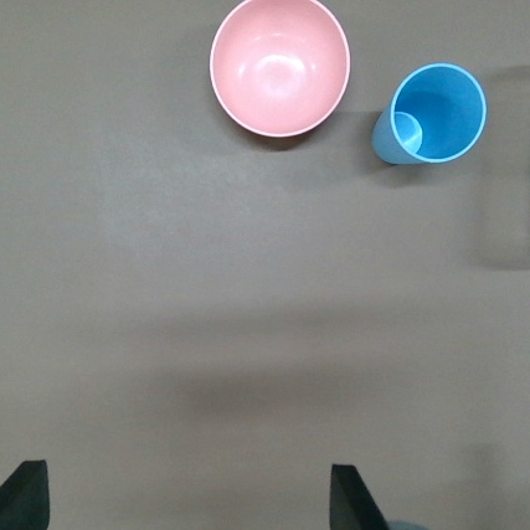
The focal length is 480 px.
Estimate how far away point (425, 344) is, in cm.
54.8
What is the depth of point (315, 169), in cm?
52.5
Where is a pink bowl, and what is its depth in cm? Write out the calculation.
Location: (278, 50)
Endpoints: (210, 68), (349, 68)
Size in the image = 349 − 210 = 139 px
Real size ≈ 13.4 cm
Distance from the camera = focal length × real size / size in the image = 480 × 13.4 / 139 = 46.3 cm
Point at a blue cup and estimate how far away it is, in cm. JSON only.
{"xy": [433, 121], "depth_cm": 48.6}
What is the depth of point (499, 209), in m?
0.527
